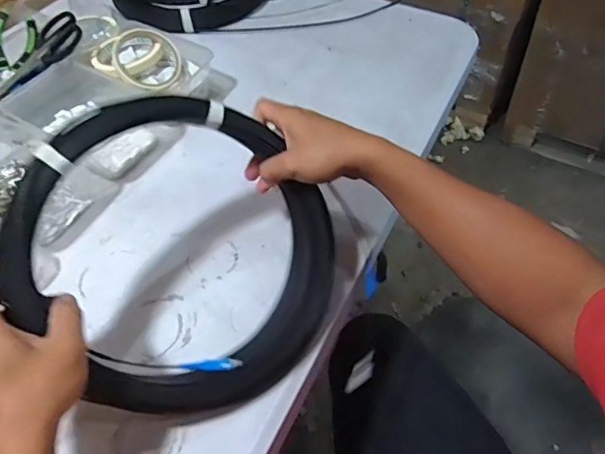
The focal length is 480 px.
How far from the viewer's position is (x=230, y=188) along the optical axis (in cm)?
62.2

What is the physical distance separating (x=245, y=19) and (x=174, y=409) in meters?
0.670

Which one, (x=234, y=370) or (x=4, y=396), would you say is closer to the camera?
(x=4, y=396)

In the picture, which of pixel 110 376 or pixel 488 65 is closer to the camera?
pixel 110 376

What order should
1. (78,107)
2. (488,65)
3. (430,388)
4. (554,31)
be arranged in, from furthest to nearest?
(488,65)
(554,31)
(78,107)
(430,388)

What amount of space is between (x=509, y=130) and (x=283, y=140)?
1.360m

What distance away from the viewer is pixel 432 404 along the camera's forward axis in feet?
1.952

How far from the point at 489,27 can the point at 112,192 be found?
1.204 meters

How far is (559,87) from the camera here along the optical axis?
134.8cm

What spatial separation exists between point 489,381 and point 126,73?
104.9 cm

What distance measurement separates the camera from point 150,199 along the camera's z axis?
635mm

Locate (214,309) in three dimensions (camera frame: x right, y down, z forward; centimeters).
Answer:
(-9.3, 8.9, 53.5)

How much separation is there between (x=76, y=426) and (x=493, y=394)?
98.9cm

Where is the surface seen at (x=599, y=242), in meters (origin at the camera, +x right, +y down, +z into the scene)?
(0.901, 0.047, 1.358)

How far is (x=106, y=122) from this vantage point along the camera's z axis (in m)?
0.419

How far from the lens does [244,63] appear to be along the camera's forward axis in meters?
0.812

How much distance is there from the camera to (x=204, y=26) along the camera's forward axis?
82.5 cm

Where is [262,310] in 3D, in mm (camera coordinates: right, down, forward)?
(-41, 89, 526)

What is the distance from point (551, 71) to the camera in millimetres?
1331

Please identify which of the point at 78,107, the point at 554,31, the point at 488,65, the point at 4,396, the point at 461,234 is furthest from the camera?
the point at 488,65

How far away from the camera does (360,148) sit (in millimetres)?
445

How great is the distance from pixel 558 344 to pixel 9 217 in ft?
1.490
